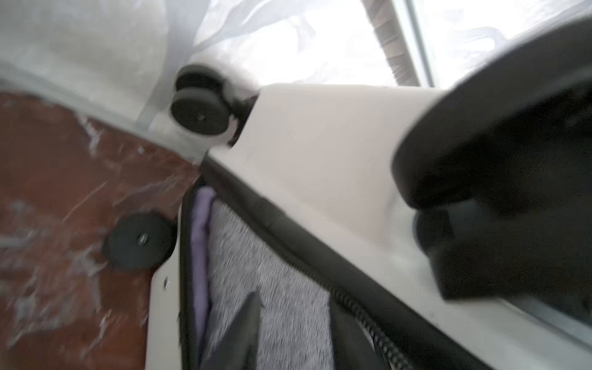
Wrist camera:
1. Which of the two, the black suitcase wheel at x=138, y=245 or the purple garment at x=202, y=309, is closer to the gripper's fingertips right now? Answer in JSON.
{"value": "purple garment"}
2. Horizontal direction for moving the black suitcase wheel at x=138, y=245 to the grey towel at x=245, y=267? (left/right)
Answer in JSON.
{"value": "right"}
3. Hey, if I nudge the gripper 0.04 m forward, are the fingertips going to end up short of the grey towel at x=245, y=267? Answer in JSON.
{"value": true}
